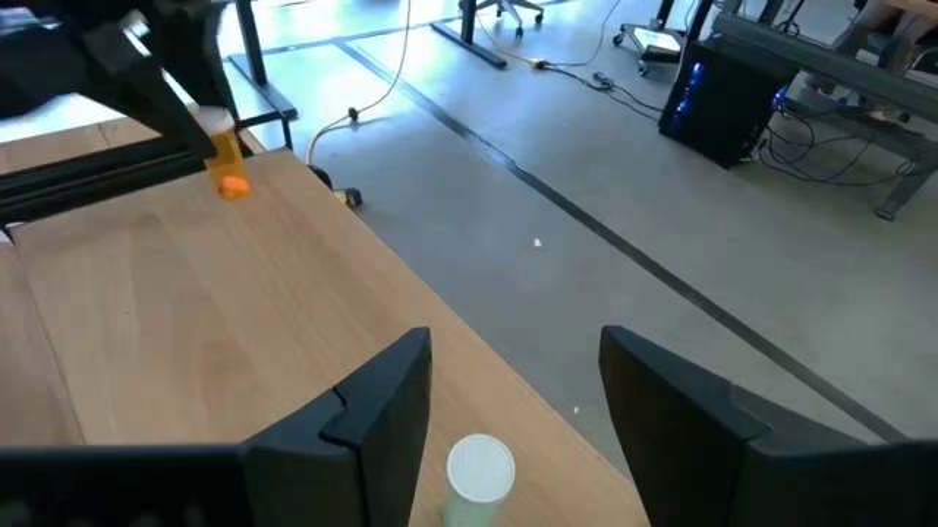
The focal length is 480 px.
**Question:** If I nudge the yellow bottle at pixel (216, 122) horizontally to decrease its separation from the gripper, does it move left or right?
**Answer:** right

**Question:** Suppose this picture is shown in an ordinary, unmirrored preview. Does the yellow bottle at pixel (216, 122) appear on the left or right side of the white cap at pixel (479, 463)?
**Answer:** left

